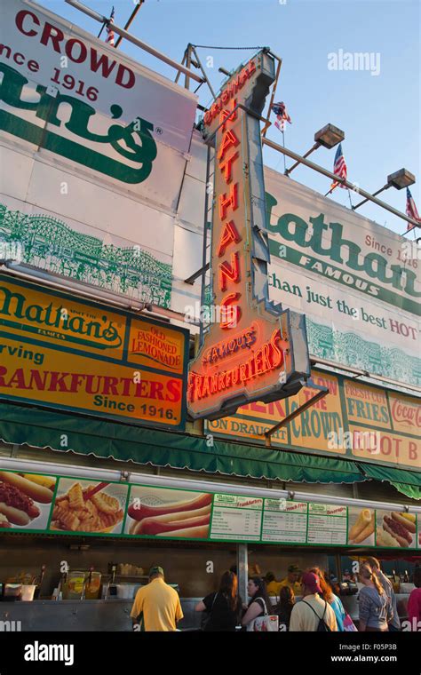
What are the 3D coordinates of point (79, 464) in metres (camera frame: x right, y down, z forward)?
(-2.02, 1.95, 7.12)

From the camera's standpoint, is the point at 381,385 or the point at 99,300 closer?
the point at 99,300

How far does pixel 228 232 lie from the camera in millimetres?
8234

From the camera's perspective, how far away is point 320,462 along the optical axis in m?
8.88

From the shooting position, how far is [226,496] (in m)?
6.43

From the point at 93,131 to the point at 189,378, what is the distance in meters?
5.20

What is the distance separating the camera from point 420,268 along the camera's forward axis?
15.3 metres

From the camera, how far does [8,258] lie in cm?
729

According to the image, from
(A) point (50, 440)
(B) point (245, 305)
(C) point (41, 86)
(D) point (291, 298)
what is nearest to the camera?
(A) point (50, 440)

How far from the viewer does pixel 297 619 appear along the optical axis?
4473mm

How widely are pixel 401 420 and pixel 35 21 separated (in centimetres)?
1151

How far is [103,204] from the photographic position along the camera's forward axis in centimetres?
878

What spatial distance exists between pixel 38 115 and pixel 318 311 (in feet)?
24.8

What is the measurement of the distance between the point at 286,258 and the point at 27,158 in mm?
6347

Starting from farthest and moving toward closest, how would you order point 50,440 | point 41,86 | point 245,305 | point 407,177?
point 407,177 > point 41,86 > point 245,305 > point 50,440

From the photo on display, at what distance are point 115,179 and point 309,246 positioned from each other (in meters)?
5.62

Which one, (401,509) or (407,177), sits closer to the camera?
(401,509)

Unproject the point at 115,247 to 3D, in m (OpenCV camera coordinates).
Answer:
(-1.78, -1.68, 8.62)

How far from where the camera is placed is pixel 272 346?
20.8ft

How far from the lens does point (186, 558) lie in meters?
8.11

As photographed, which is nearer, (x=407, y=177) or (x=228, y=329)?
(x=228, y=329)

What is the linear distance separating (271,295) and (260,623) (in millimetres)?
6987

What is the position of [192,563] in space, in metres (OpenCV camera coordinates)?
(-0.32, 3.97, 8.14)
